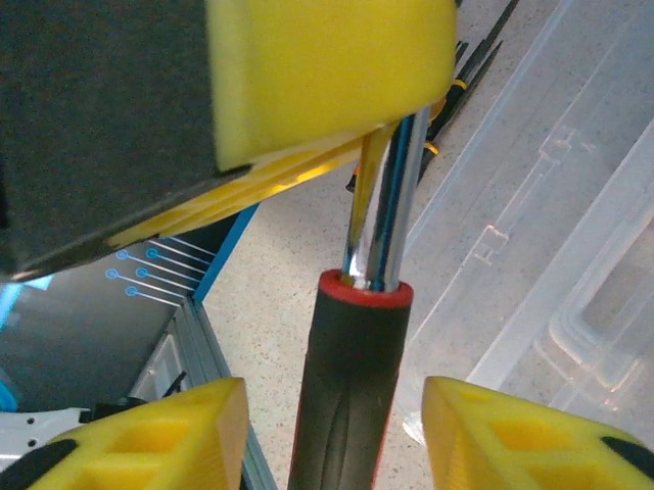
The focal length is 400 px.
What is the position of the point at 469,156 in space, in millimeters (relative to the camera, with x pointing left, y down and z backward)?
(-121, -79, -341)

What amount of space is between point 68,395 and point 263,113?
0.822 m

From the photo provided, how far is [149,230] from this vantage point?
0.064 metres

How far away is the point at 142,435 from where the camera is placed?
0.232 ft

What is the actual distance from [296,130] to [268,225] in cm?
52.3

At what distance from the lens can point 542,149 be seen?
292 millimetres

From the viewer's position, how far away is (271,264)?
519 mm

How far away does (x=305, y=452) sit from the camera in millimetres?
78

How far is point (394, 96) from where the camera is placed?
2.21 inches

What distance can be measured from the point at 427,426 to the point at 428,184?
0.302 meters

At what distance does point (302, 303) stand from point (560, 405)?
26.9 centimetres

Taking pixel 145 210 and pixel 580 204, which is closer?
pixel 145 210

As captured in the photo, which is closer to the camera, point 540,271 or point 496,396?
point 496,396

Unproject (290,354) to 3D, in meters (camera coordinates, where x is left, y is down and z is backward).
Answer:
(0.040, 0.111, -0.420)

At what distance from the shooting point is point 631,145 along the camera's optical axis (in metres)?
0.247

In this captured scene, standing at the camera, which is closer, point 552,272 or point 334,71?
point 334,71

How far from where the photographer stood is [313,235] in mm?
472

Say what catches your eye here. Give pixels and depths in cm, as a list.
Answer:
- red collar (365, 289): 7.0 cm
